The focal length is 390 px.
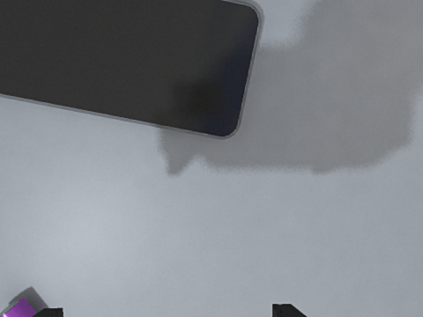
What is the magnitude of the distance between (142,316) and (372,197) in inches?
6.38

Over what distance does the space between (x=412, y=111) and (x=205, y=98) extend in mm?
122

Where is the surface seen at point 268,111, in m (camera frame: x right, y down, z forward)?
(0.033, -0.027, 0.228)

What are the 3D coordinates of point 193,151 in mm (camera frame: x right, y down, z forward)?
(-11, -4, 230)

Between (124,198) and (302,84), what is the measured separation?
0.126 m

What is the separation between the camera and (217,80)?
0.710ft

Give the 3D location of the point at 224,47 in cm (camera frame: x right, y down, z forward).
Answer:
(0.7, -6.1, 21.4)

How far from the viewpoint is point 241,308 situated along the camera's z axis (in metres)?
0.247

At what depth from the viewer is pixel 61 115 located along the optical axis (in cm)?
22.4

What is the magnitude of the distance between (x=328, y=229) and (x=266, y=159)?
59 mm

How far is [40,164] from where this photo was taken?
8.98 inches

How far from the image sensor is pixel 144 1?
0.209 metres

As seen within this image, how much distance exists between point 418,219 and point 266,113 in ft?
0.377

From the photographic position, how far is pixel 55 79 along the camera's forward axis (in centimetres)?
21.3

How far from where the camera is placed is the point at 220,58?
215mm

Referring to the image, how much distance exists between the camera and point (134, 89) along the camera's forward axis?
0.707 feet

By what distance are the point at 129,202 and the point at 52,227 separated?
0.050 meters

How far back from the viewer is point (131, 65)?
213 millimetres
